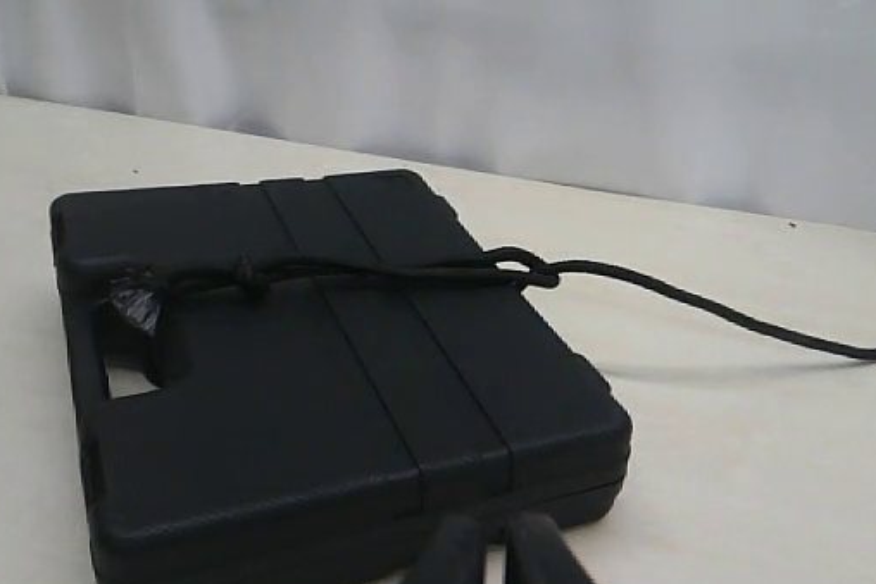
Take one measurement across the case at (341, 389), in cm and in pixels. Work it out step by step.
Real span ≈ 21.2 cm
Opposite edges: (78, 422), (583, 359)
Span in pixels = √((583 − 78)² + (422 − 359)²) = 509 px
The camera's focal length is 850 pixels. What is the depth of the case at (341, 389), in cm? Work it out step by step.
Depth = focal length × real span / span in pixels = 850 × 21.2 / 509 = 35.4 cm
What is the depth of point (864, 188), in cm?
66.8
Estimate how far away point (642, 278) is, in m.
0.468
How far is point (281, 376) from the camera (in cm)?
35.4
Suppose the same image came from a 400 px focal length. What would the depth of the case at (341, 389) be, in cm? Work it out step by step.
Depth = focal length × real span / span in pixels = 400 × 21.2 / 509 = 16.7 cm
